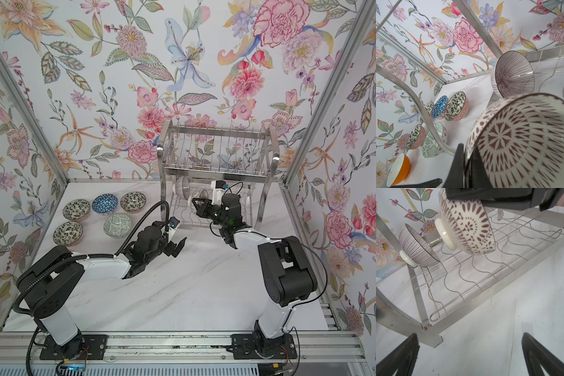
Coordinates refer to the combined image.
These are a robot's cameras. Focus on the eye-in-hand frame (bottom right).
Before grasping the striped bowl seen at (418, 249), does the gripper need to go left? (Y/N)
Y

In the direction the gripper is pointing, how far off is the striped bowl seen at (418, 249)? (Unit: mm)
170 millimeters

